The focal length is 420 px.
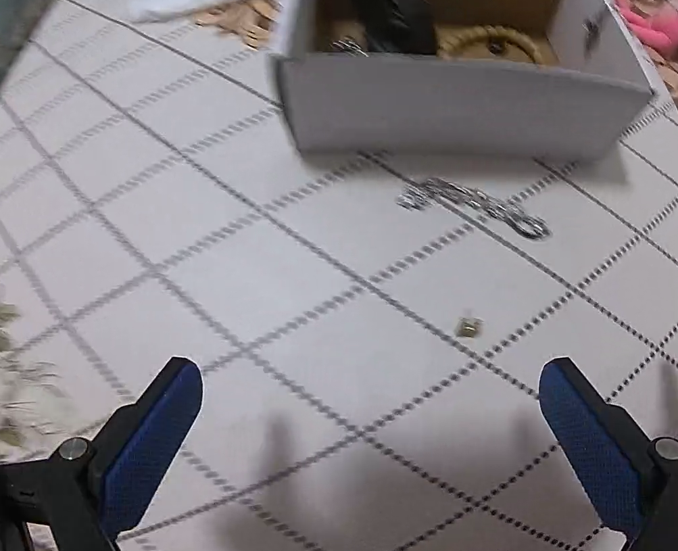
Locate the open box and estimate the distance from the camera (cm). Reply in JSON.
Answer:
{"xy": [461, 113], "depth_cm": 17.4}

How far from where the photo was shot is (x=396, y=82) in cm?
15.7

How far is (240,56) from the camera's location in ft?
0.771

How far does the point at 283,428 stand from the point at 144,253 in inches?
4.36

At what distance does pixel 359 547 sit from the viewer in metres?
0.154

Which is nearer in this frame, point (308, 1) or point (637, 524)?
point (637, 524)

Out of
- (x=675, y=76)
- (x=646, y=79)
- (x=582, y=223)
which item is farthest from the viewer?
(x=675, y=76)

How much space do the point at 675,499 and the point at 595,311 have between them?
0.153 metres

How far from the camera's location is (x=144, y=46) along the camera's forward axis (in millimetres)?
244

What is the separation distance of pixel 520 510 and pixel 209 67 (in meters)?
0.302

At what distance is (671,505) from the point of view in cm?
4.6

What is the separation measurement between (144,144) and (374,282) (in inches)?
6.15

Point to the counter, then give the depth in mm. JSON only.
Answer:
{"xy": [109, 201], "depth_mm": 207}

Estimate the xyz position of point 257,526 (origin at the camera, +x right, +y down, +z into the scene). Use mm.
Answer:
(-37, 112, 158)

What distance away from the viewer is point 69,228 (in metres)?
0.203

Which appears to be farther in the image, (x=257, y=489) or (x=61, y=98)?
(x=61, y=98)

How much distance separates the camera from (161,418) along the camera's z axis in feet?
0.291

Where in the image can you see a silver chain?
(475, 203)

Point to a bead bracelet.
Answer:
(491, 36)

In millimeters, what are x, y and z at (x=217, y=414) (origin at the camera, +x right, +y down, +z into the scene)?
(-55, 63, 174)

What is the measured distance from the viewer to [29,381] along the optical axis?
177 millimetres
